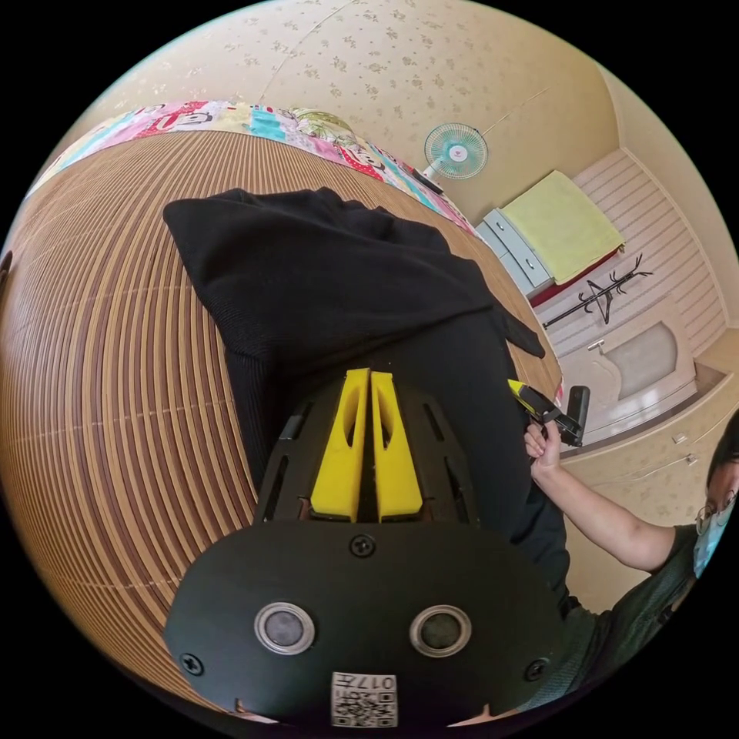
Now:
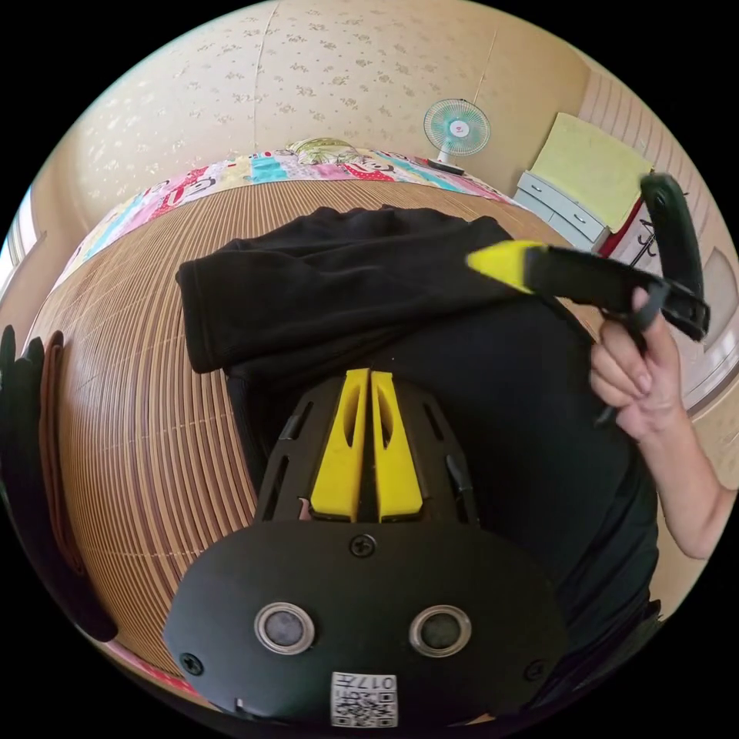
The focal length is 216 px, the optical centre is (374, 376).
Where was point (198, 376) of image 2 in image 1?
[175, 347]
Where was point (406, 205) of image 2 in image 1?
[396, 213]
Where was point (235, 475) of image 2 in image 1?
[228, 477]
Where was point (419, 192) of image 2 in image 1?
[404, 200]
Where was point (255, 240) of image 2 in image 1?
[256, 197]
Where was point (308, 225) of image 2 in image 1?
[313, 202]
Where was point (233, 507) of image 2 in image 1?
[228, 516]
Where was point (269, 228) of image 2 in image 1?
[267, 189]
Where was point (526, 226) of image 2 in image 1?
[483, 259]
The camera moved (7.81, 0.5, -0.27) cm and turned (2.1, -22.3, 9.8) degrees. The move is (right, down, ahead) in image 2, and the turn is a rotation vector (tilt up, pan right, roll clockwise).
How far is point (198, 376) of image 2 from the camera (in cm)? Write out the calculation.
Match in image 1: (175, 347)
Lens distortion: too large to triangulate
Estimated depth ≈ 17.1 cm
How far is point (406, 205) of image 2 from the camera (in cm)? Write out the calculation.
Match in image 1: (396, 213)
Lens distortion: too large to triangulate
Estimated depth ≈ 46.6 cm
